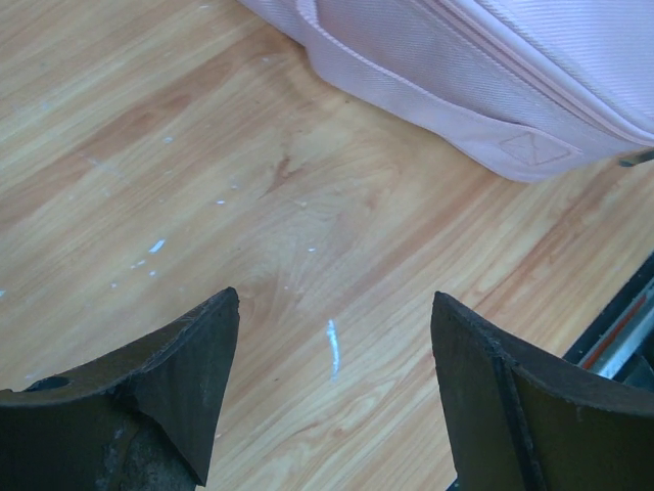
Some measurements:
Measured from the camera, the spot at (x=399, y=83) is 21.5 cm away.
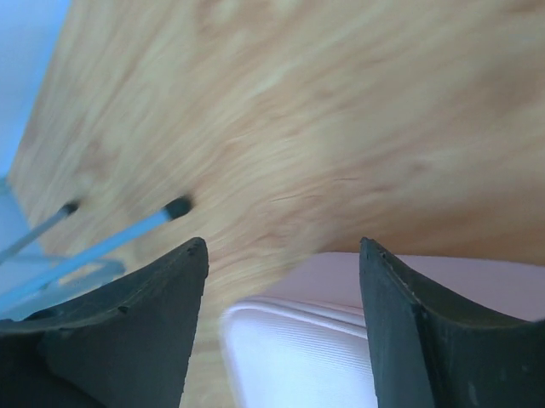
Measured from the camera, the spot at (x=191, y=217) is 40.5 cm away.
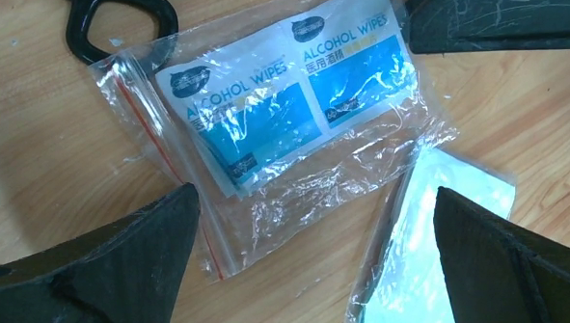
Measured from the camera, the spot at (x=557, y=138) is 23.2 cm away.
